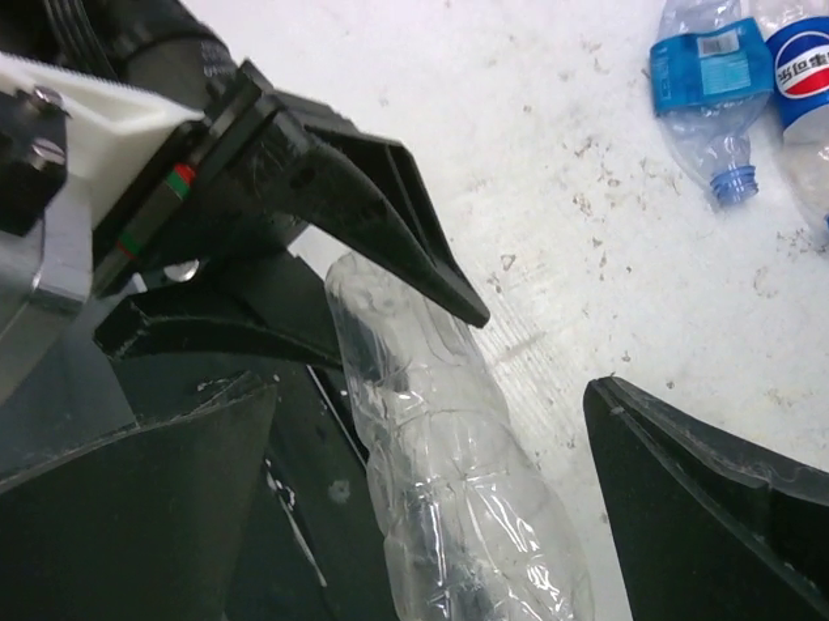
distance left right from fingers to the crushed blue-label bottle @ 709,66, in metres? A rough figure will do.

Right 0.23m.

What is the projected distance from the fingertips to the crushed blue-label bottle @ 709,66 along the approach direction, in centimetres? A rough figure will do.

About 37cm.

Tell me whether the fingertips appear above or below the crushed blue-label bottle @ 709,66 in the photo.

Below.

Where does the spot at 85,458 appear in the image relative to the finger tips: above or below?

Below.

